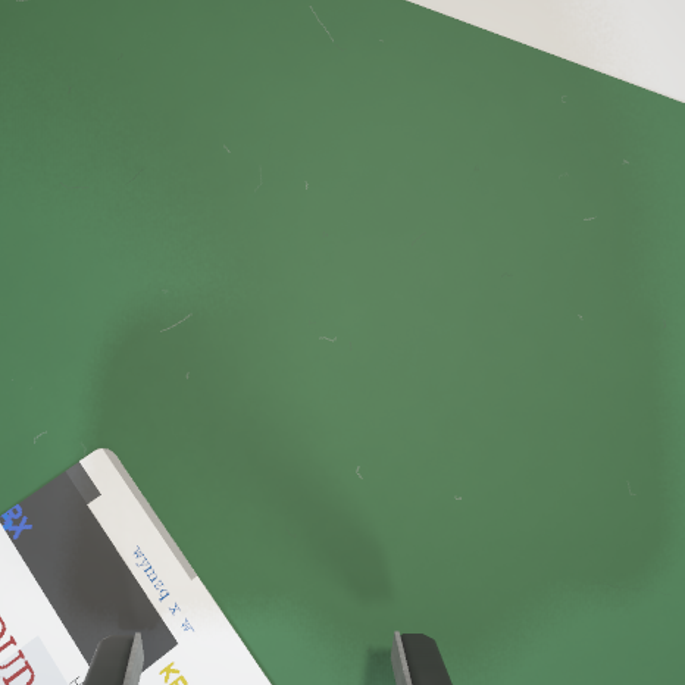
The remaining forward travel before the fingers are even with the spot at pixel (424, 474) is 3 cm.
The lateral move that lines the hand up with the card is 5 cm to the left.
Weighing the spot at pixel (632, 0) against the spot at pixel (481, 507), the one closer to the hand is the spot at pixel (481, 507).
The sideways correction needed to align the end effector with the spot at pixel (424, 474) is 3 cm to the right.
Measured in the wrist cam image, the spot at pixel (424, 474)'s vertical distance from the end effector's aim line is 2 cm up.
